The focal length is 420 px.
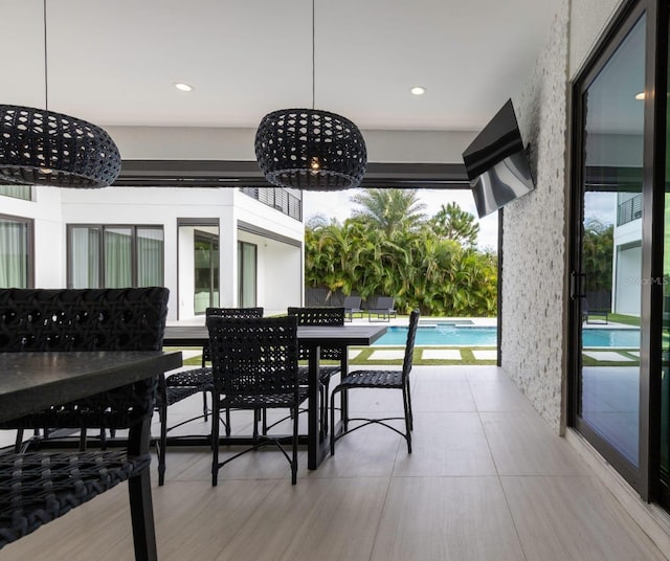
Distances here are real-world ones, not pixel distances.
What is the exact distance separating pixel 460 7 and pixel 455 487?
308 cm

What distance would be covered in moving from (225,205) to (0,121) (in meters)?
7.35

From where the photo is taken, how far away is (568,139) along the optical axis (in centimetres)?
280

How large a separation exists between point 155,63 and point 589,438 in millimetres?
4398

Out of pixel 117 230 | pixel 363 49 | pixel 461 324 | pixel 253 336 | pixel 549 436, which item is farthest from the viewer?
pixel 461 324

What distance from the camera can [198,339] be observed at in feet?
8.05

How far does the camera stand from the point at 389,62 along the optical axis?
3.67 m

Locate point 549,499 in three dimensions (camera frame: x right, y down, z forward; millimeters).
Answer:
(1028, 1053, 2027)

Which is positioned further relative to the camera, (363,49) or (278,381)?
(363,49)

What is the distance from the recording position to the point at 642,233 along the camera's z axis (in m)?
1.86

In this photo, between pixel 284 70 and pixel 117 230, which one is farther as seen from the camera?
pixel 117 230

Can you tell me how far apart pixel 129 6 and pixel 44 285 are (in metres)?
7.00

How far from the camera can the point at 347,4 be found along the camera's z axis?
2.94 meters

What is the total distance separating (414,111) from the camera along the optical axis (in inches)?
184

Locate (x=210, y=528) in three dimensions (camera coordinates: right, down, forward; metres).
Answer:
(-0.54, 1.07, 1.83)

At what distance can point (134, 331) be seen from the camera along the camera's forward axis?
4.33 feet

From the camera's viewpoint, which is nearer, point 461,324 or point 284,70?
point 284,70

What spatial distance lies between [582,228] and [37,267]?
9.02 meters

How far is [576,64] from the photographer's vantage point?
2709 millimetres

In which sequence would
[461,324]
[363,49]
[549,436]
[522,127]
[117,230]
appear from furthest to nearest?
[461,324] > [117,230] > [522,127] > [363,49] > [549,436]

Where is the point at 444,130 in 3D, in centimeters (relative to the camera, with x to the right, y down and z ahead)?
(135, -186, 522)

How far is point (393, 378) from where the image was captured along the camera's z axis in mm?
2791

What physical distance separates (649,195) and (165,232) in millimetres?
9219
